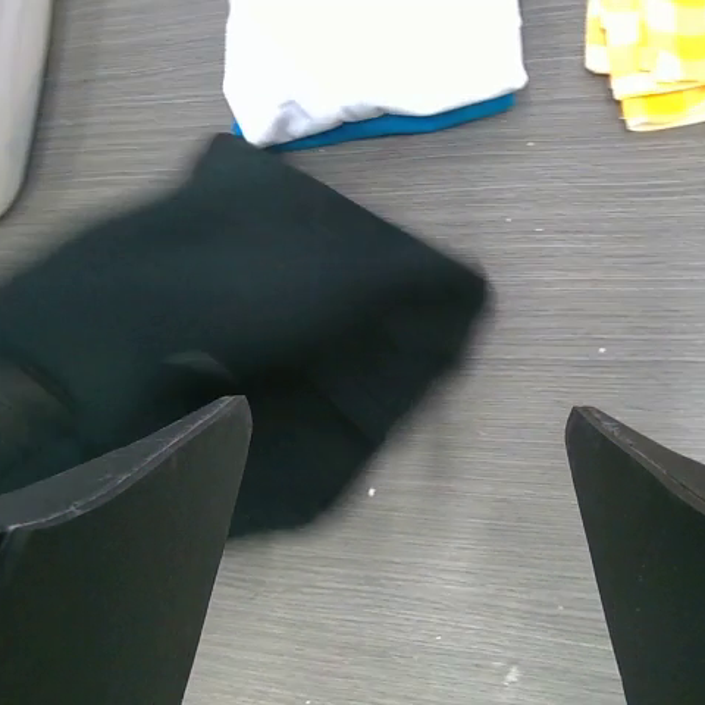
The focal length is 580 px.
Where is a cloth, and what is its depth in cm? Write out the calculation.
Position in the image: (313, 66)
Edges: (225, 73), (525, 73)
Span in the image = 525 - 225 = 300 px
Physical span: about 20.2 cm
Distance = focal length * physical span / span in the image = 580 * 20.2 / 300 = 39.1 cm
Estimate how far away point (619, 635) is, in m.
0.113
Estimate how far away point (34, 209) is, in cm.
47.8
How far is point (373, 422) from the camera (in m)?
0.375
